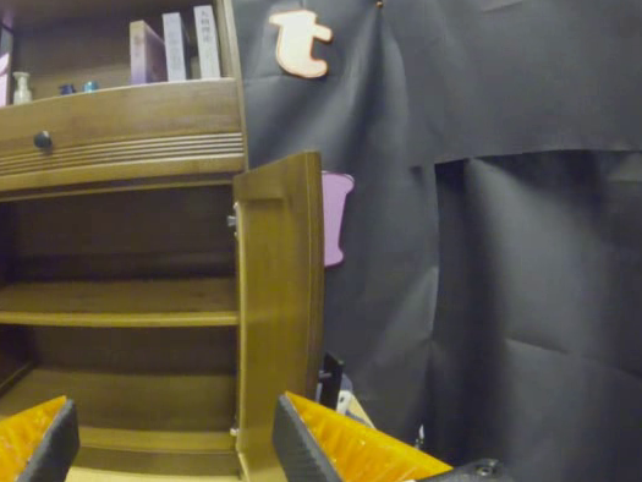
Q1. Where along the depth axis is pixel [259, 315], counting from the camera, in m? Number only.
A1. 0.416

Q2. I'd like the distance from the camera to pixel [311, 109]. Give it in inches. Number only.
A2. 44.7

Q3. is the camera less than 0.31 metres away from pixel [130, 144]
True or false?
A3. false

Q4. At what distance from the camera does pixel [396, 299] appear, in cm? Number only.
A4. 123.3

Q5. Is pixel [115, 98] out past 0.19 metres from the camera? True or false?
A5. true

